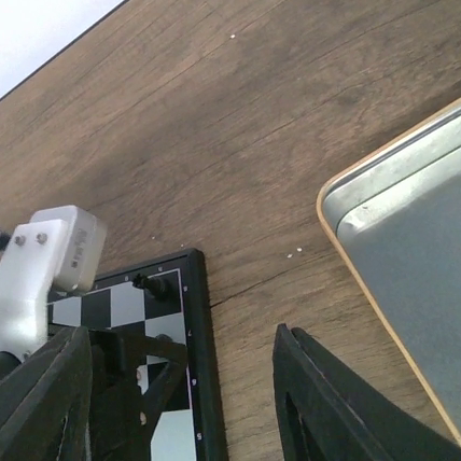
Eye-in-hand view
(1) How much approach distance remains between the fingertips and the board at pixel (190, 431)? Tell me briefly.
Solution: I'd say 107 millimeters.
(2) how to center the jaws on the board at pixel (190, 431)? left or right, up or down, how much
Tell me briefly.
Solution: You'd go 7 millimeters right and 172 millimeters down.
